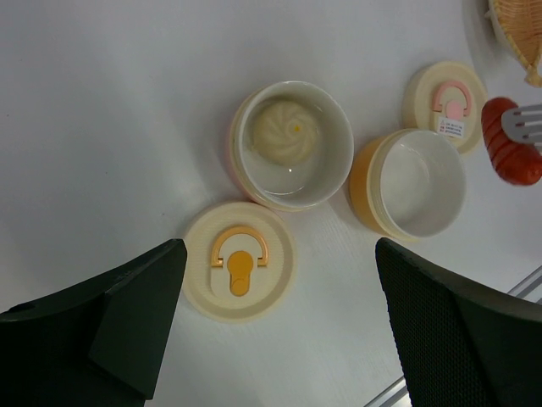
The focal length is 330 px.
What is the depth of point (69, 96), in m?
0.272
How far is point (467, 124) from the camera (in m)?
0.398
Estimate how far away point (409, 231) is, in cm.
33.8
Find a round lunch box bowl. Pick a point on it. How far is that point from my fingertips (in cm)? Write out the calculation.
Where the fingertips would meet: at (277, 246), depth ~ 14.9 cm
Round lunch box bowl: at (296, 188), depth ~ 32.8 cm
Ahead = object depth - fingertip depth = 32.8 - 14.9 = 17.9 cm
Right of the fingertips ~ 2.0 cm
Down from the fingertips ~ -3.4 cm
Distance = sqrt(ahead**2 + right**2 + down**2) = sqrt(17.9**2 + 2.0**2 + (-3.4)**2) = 18.3 cm
